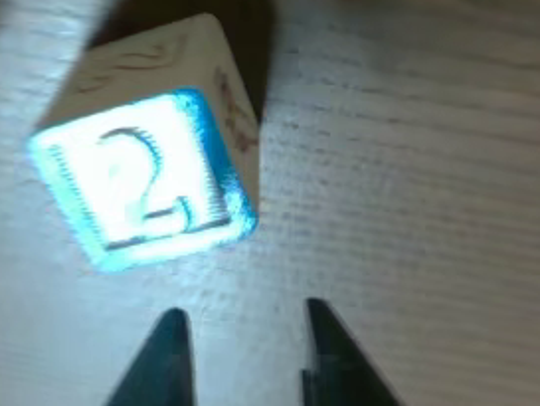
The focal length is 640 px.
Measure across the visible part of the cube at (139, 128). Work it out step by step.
Actual size ≈ 4.0 cm
Edge pixels: (112, 44), (182, 255)
Apparent size = √((182 - 112)² + (255 - 44)²) = 222 px
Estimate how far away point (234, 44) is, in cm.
12.4
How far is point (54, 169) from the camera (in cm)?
10.3
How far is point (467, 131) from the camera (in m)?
0.131
